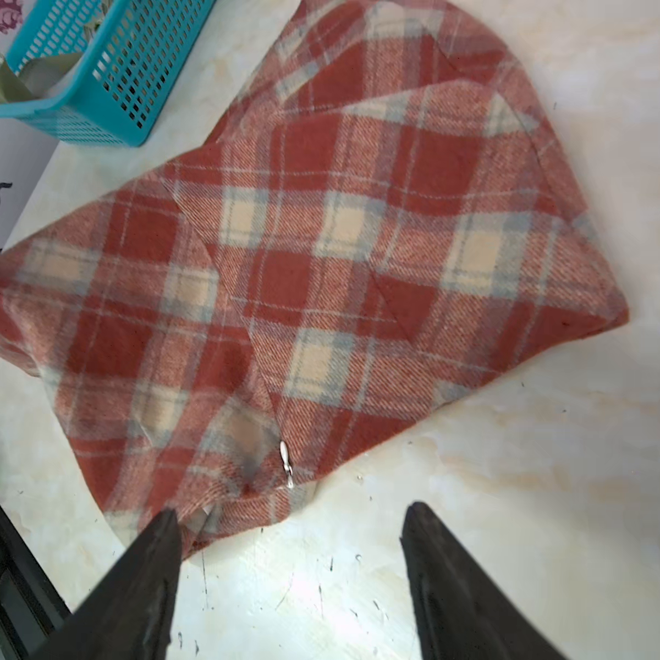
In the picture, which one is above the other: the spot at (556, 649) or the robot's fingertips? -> the robot's fingertips
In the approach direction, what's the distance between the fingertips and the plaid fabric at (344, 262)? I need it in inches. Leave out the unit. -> 7.1
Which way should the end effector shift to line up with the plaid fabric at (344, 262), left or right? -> right
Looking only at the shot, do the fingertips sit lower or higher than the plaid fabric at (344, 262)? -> lower
